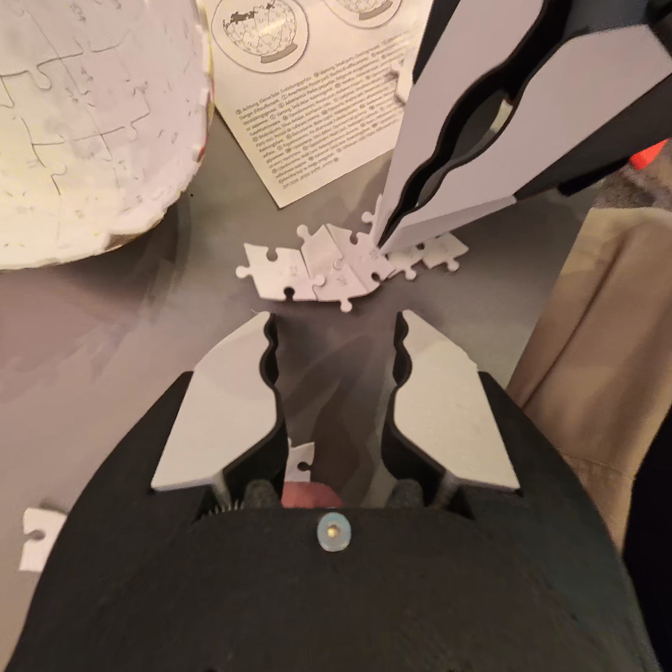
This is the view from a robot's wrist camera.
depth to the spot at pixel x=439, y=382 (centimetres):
8.6
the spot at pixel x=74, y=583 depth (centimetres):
4.6
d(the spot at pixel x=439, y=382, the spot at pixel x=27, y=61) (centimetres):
21.1
